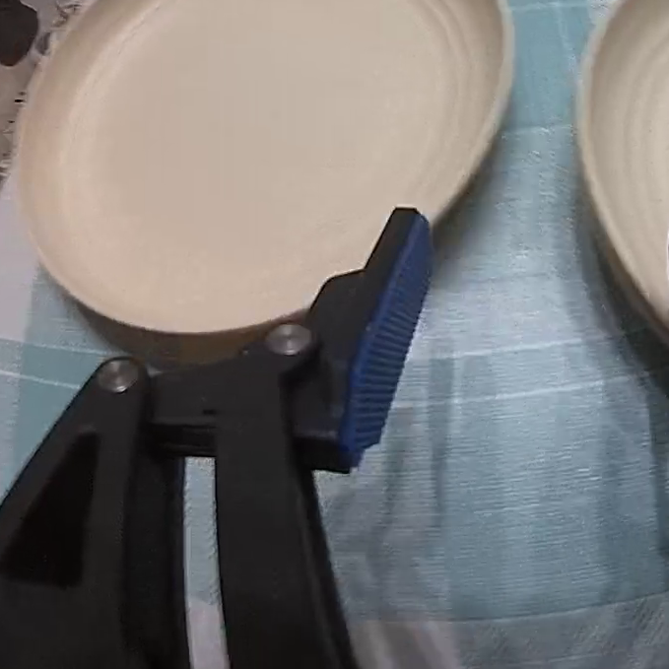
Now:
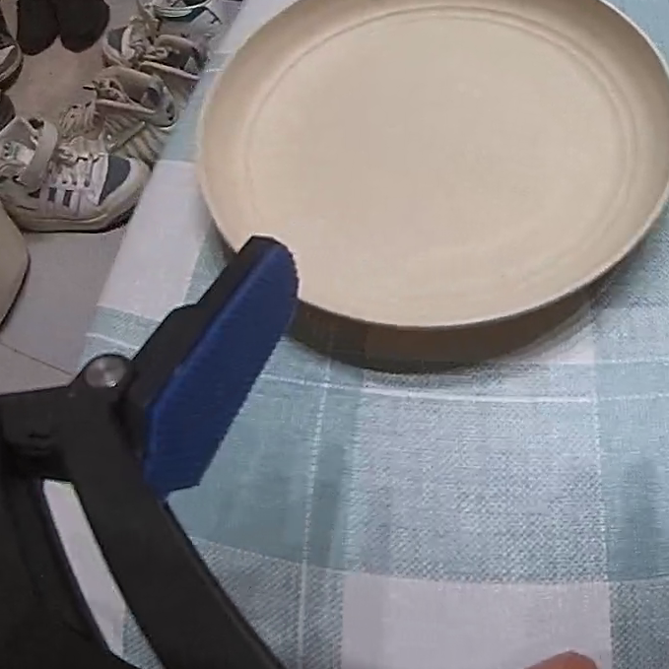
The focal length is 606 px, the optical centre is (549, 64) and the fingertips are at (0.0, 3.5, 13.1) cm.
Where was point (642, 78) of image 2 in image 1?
[475, 1]
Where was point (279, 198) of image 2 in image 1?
[97, 199]
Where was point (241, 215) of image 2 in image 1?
[61, 224]
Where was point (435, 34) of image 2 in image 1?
out of view
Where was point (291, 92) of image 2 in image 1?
[115, 77]
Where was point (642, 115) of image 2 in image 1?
[474, 44]
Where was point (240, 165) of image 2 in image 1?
[63, 168]
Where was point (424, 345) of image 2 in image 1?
[234, 350]
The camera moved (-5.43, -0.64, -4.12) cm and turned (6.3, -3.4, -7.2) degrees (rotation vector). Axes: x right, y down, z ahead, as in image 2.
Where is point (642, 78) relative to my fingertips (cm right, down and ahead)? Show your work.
Same point in image 1: (475, 1)
Lens distortion: small
Corrected for the turn = (475, 1) rotated by (-6.3, 3.4, 7.2) degrees = (516, 61)
Shift in x = 516 - 642 = -126 px
Pixels from centre = 516 - 549 = -33 px
Depth = (focal length * move right - pixels from centre * move ahead) / shift = (606 * (-5.43) - (-33) * (-4.12)) / (-126) = (-3290.58 - 135.96) / (-126) = -3426.54 / (-126) = 27.2 cm
Right of the camera = (x - centre x) * depth / focal length = (642 - 549) * 27.2 / 606 = 4.2 cm
Down from the camera = (y - centre y) * depth / focal length = (78 - 64) * 27.2 / 606 = 0.6 cm
Offset = (right, down, depth) - fingertips = (4.2, 0.6, 27.2) - (0.0, 3.5, 13.1) = (4.2, -2.9, 14.1) cm
Is that point where the fingertips would close? no
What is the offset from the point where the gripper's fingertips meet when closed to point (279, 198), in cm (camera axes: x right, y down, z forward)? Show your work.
Same point in image 1: (97, 199)
Lens distortion: too large to triangulate
Estimated depth ~ 21.9 cm
Right of the camera ~ -10.7 cm
Down from the camera ~ 5.3 cm
Offset = (right, down, depth) - fingertips = (-10.7, 5.3, 21.9) - (0.0, 3.5, 13.1) = (-10.7, 1.8, 8.8) cm
Is that point where the fingertips would close? no
